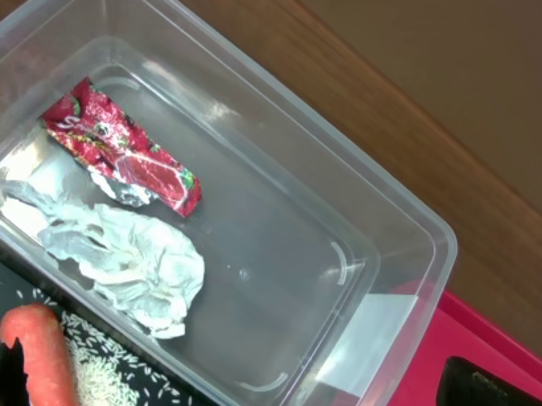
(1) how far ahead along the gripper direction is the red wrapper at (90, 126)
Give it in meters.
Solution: Close to 0.27 m.
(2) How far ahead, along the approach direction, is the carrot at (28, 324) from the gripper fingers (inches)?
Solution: 6 in along the approach axis.
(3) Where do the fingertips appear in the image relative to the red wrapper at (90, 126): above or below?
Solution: In the image, the fingertips are below the red wrapper at (90, 126).
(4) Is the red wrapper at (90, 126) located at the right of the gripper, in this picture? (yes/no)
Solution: no
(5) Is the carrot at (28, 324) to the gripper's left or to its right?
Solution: Left, judging by the image.
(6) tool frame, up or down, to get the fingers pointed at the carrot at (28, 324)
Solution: Shift down.
